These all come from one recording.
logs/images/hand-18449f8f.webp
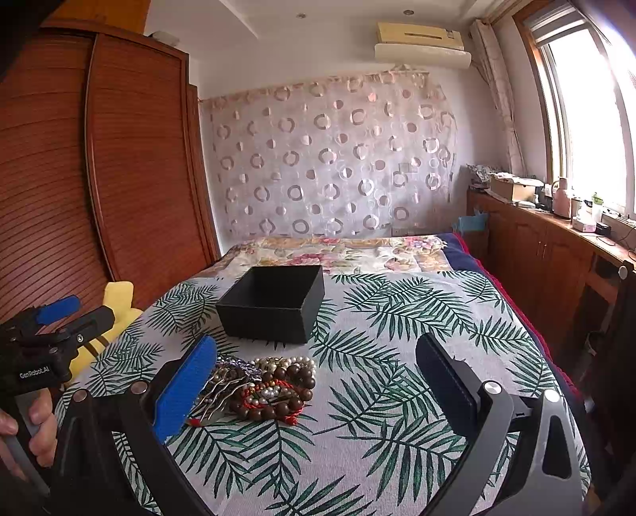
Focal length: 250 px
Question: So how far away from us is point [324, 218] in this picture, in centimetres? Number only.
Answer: 223.9

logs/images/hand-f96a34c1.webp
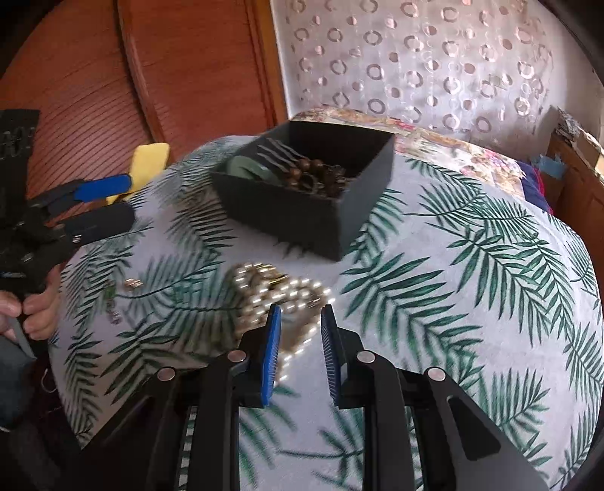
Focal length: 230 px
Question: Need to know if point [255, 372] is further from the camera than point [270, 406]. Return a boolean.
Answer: False

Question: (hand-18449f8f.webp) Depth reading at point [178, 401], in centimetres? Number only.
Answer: 6.8

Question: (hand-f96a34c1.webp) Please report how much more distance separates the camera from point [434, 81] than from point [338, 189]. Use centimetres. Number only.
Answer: 99.6

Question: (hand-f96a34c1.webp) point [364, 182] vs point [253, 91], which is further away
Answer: point [253, 91]

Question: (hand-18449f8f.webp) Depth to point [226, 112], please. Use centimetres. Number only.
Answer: 190.8

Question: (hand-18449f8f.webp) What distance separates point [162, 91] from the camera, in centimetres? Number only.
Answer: 86.6

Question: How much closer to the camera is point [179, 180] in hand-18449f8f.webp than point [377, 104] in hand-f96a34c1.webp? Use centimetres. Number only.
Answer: 46.2

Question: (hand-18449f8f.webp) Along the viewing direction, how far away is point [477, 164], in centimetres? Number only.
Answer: 176.1

